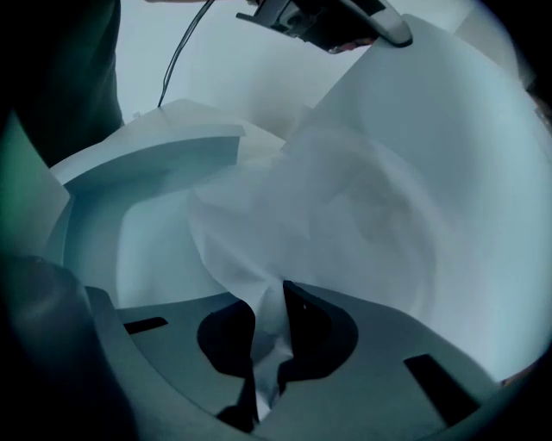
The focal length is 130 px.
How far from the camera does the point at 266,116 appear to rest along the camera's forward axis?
379mm

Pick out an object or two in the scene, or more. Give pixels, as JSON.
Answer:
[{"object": "pale blue-grey tray", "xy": [147, 163]}]

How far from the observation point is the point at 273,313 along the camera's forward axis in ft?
0.304

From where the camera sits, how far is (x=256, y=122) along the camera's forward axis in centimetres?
39.3
